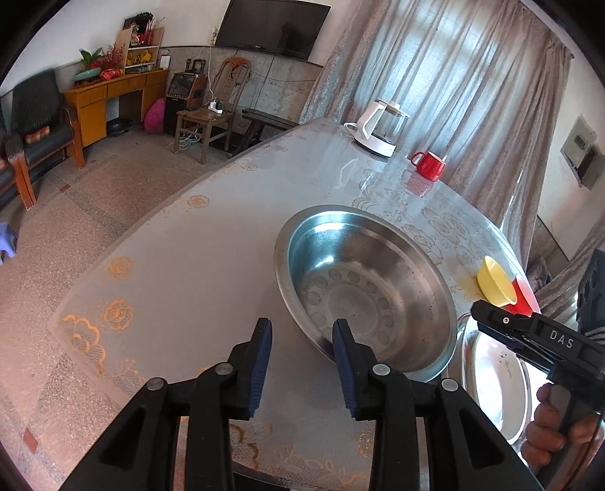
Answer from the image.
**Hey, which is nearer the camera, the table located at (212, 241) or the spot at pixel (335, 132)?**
the table located at (212, 241)

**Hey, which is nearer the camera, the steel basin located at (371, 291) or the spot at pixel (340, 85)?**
the steel basin located at (371, 291)

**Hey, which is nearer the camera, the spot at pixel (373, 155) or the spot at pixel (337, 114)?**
the spot at pixel (373, 155)

